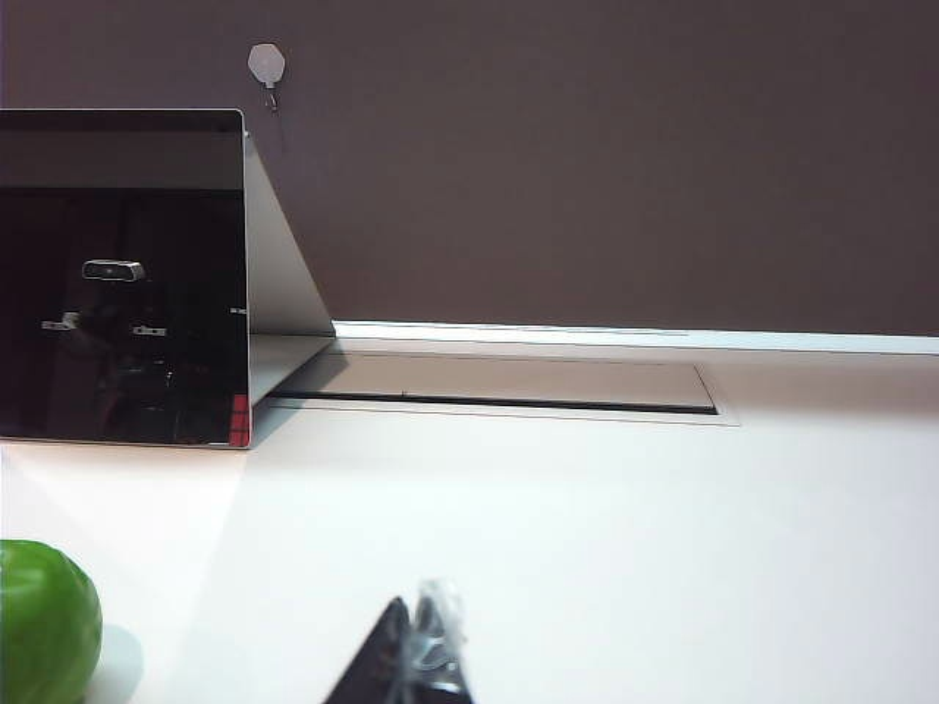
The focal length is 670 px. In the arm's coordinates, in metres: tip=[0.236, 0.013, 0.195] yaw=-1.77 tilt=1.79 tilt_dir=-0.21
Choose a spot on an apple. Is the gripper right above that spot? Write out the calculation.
Apple: pixel (44, 624)
Going straight down, the gripper lands: below the image
Error right in the image ≈ -0.155 m
Error up in the image ≈ 0.122 m
Image right, in the arm's axes = (cos(yaw), sin(yaw)) = (cos(-1.77), sin(-1.77)) = (-0.198, -0.980)
Image up, in the arm's axes = (-sin(yaw), cos(yaw)) = (0.980, -0.198)
Move = error right × image right + error up × image up = -0.155 × (-0.198, -0.980) + 0.122 × (0.980, -0.198) = (0.150, 0.128) m
Target = tip + move = (0.236, 0.013) + (0.150, 0.128) = (0.386, 0.141) m
Distance to move = √(0.150² + 0.128²) = 0.197 m
Lined up (within 0.02 m)? 0.197 ≥ 0.02, so no
